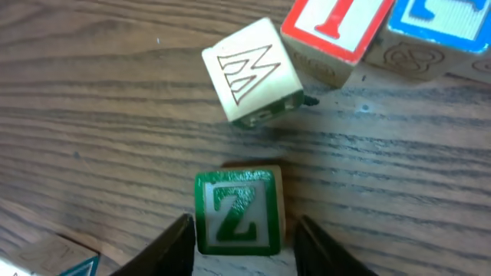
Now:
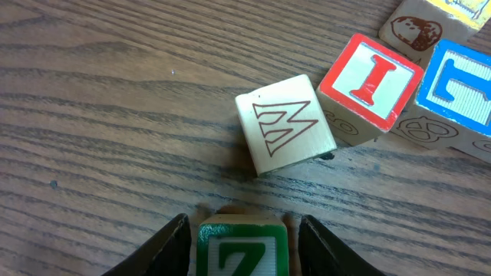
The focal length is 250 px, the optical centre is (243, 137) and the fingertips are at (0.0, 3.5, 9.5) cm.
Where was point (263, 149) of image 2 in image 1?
[230, 98]
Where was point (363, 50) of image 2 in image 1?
out of view
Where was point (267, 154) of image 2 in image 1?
[234, 103]
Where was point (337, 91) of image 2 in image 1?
[300, 30]
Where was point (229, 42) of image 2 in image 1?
[205, 1]
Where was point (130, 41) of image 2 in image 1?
[118, 17]
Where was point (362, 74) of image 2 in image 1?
[328, 6]
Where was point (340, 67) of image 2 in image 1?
[302, 2]
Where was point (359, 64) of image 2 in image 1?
out of view
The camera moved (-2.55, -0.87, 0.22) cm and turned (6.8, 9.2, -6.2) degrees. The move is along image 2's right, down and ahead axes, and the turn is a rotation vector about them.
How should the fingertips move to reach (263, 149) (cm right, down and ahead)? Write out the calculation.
In image 1: (230, 98)
Lens distortion: small
Corrected for the turn = (230, 98) rotated by (-6.8, -9.2, 6.2) degrees = (192, 124)
Shift in x = 192 - 263 = -71 px
Pixels from centre = 192 - 243 = -51 px
Depth = (focal length · move right - pixels from centre · move ahead) / shift = (250 · (-2.55) - (-51) · 0.22) / (-71) = (-637.5 - (-11.22)) / (-71) = -626.28 / (-71) = 8.8 cm
Right of the camera = (x - centre x) · depth / focal length = (263 - 243) · 8.8 / 250 = 0.7 cm
Down from the camera = (y - centre y) · depth / focal length = (149 - 137) · 8.8 / 250 = 0.4 cm
From the fingertips = (right, down, depth) - fingertips = (0.7, 0.4, 8.8) - (0.0, 3.5, 9.5) = (0.7, -3.1, -0.7) cm
Between the fingers? no
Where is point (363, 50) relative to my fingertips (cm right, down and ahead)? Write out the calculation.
In image 1: out of view, so can't triangulate
Depth ≈ 9.4 cm
Right of the camera = (x - centre x) · depth / focal length = (363 - 243) · 9.4 / 250 = 4.5 cm
Down from the camera = (y - centre y) · depth / focal length = (50 - 137) · 9.4 / 250 = -3.3 cm
From the fingertips = (right, down, depth) - fingertips = (4.5, -3.3, 9.4) - (0.0, 3.5, 9.5) = (4.5, -6.8, -0.1) cm
Between the fingers? no
